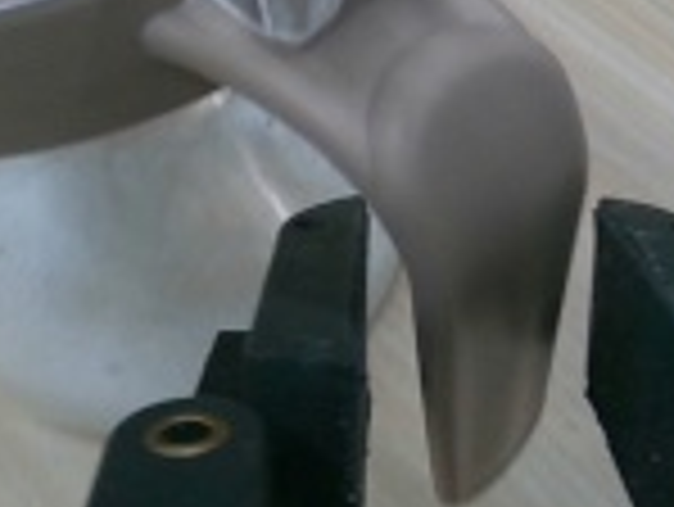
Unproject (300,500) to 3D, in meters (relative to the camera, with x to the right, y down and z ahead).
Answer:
(-0.003, 0.018, 0.075)

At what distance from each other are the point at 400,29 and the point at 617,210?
0.102ft

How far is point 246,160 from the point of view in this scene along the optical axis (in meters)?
0.163

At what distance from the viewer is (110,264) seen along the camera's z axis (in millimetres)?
157

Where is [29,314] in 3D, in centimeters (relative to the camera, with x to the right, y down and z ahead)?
(-4.7, 0.9, 15.6)

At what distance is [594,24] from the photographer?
0.597 ft

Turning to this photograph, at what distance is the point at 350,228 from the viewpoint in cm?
9.8

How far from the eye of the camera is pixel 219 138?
0.535 feet

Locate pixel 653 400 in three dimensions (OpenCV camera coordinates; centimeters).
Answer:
(2.7, 1.2, 8.1)

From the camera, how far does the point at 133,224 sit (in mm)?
160

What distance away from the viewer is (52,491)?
0.481ft

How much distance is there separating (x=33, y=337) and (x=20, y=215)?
0.022m

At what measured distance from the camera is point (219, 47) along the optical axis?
88 millimetres

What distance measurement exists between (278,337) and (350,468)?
0.45 inches

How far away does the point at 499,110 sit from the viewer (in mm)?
82

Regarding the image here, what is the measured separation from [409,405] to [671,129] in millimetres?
70

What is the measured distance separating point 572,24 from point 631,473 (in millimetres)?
116
